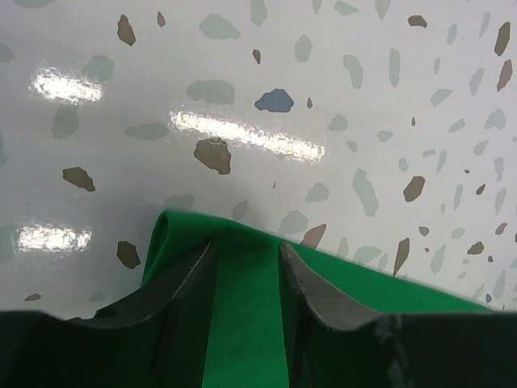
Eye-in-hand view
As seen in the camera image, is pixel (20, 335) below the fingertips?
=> Yes.
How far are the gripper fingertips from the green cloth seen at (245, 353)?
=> I estimate 7.1 cm.
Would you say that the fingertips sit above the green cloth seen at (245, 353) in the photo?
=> Yes.
